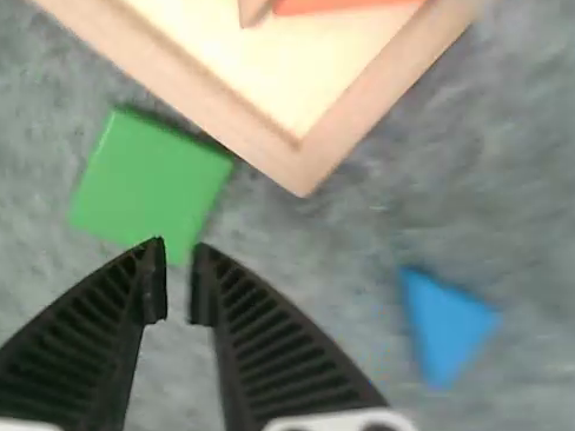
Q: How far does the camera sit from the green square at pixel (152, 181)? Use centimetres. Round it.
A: About 15 cm from the camera.
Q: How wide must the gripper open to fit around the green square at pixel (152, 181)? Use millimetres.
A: roughly 35 mm
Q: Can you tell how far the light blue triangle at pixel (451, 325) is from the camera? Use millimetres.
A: 168 mm.
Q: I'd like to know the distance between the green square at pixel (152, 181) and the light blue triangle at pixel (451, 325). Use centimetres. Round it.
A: That's roughly 10 cm.
